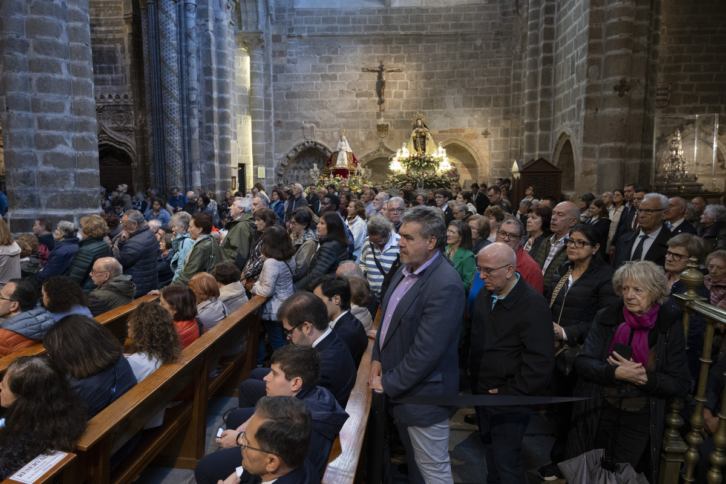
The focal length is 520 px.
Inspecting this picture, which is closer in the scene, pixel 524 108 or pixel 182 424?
pixel 182 424

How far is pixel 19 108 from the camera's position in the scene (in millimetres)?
6863

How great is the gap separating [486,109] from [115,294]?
15.3m

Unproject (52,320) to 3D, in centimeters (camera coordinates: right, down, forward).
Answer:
(-203, 51, 342)

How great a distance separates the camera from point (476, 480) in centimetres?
322

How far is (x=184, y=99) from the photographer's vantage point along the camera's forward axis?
11.4 metres

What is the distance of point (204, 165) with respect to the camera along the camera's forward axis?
12.1 m

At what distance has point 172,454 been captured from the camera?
3.40 metres

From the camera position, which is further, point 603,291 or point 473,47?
point 473,47

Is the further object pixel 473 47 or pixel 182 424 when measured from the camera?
pixel 473 47

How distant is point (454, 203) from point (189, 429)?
15.8 ft

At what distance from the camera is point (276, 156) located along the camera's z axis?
709 inches

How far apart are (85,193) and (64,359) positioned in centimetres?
566

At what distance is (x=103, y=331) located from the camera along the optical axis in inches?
104

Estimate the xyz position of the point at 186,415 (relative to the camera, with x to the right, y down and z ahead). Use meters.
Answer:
(-1.13, 1.11, 3.34)

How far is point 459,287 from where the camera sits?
241 centimetres

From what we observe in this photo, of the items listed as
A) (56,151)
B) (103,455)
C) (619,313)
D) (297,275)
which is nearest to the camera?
(103,455)

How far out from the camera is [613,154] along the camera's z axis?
9.44 metres

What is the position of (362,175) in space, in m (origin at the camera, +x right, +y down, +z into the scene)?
(-0.03, -1.99, 15.71)

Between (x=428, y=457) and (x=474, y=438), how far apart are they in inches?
53.0

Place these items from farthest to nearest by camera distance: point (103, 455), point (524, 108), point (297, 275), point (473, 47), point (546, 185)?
1. point (473, 47)
2. point (524, 108)
3. point (546, 185)
4. point (297, 275)
5. point (103, 455)

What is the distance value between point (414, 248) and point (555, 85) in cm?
1178

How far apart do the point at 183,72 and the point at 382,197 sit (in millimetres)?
6289
